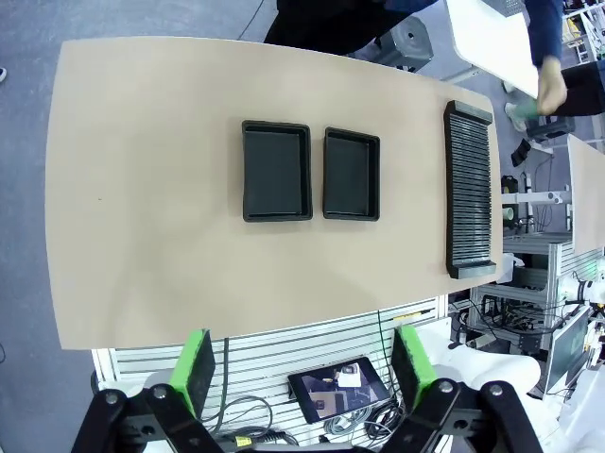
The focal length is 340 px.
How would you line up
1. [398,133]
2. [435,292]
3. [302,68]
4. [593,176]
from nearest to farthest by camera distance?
1. [302,68]
2. [398,133]
3. [435,292]
4. [593,176]

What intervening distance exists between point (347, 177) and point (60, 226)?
584 mm

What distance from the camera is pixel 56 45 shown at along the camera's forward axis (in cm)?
109.2

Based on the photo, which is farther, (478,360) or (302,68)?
(478,360)

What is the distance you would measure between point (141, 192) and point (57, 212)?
16.6cm

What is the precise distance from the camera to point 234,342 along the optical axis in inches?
30.71

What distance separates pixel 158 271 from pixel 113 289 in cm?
9.2

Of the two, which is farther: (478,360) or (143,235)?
(478,360)

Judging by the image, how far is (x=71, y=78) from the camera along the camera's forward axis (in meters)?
0.49

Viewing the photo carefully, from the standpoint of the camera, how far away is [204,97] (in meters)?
0.60

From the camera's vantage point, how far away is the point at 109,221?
538 mm

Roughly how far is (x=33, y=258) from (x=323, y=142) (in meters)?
1.29

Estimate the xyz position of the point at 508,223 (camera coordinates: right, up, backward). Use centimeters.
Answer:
(157.7, 6.1, -228.2)

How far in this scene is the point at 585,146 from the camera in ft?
4.55

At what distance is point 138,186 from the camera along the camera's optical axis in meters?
0.56

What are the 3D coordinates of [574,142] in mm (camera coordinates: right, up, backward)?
(1401, 455, -1309)

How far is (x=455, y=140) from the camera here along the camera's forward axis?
838 mm

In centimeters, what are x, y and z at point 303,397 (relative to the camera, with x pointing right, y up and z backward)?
(0.4, -41.7, -78.2)

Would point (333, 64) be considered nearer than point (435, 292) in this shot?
Yes

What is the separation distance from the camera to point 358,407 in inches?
30.76

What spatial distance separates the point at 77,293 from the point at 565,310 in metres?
2.16

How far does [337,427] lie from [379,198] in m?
0.67

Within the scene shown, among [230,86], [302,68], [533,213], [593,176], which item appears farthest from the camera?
[533,213]
